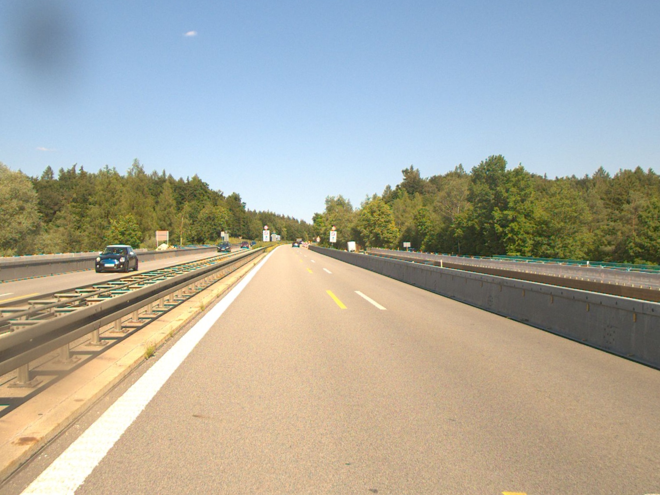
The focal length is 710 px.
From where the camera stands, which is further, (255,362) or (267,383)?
(255,362)

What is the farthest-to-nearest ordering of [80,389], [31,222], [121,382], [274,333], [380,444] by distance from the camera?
[31,222]
[274,333]
[121,382]
[80,389]
[380,444]

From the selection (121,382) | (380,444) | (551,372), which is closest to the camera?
(380,444)

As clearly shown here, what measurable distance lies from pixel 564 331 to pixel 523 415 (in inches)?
242

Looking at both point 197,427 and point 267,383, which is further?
point 267,383

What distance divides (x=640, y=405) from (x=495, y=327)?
19.3ft

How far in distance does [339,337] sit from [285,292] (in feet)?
30.3

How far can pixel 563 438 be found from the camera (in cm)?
556

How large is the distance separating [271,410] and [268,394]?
2.17 ft

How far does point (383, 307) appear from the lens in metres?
16.4

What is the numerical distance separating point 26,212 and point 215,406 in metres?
60.5

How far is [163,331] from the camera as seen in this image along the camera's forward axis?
10818 mm

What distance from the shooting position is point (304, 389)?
23.5 feet

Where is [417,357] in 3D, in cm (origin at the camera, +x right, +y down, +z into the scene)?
(114, 137, 929)

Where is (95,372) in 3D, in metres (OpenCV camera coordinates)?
(-2.44, 1.25, 7.29)

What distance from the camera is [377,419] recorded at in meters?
6.07

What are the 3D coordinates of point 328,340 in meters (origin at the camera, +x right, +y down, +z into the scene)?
(-0.02, 1.33, 10.67)

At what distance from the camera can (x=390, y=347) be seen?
33.3ft

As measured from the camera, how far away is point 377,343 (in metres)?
10.6

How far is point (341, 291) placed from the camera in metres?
21.1

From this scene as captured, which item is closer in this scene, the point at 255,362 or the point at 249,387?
the point at 249,387

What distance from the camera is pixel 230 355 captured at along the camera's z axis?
9.09 m

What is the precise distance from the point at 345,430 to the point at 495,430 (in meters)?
1.22
